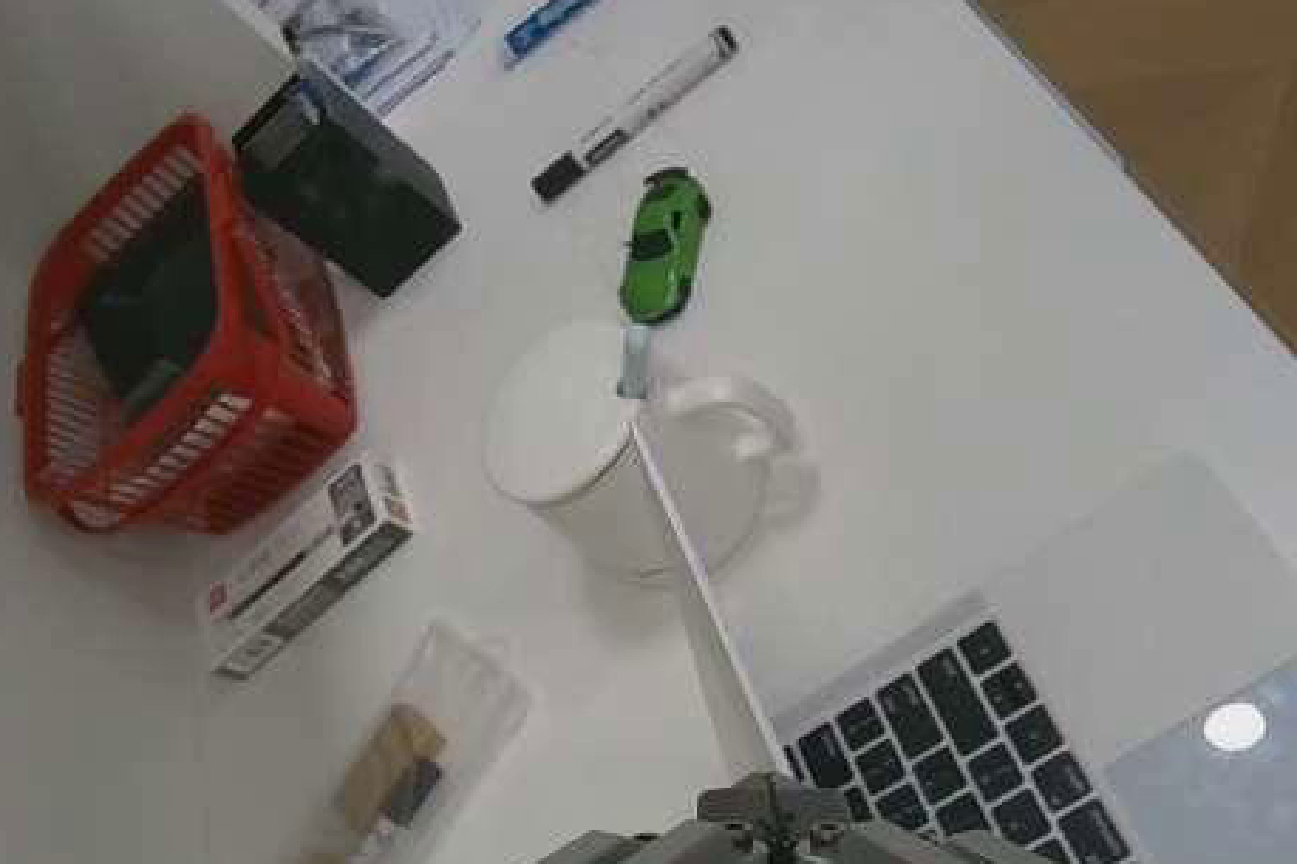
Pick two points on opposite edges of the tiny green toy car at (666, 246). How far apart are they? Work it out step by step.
Real span: about 3.6 cm
Edges: (632, 238), (698, 254)
Apparent span = sqrt((698 - 632)^2 + (254 - 238)^2) = 68 px
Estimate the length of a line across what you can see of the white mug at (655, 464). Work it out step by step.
Real span: about 12.2 cm
Edges: (502, 391), (757, 513)
Apparent span = sqrt((757 - 502)^2 + (513 - 391)^2) = 283 px
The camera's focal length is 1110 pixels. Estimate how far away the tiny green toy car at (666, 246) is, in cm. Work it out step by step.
Distance from the camera = focal length * real span / apparent span = 1110 * 3.6 / 68 = 58.8 cm
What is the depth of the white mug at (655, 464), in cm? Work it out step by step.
Distance from the camera = focal length * real span / apparent span = 1110 * 12.2 / 283 = 47.9 cm
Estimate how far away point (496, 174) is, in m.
0.709
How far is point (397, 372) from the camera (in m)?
0.684
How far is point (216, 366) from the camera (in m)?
0.593
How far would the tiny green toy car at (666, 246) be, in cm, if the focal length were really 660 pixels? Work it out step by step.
Distance from the camera = focal length * real span / apparent span = 660 * 3.6 / 68 = 34.9 cm
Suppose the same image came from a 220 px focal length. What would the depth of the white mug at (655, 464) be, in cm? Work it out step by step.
Distance from the camera = focal length * real span / apparent span = 220 * 12.2 / 283 = 9.5 cm
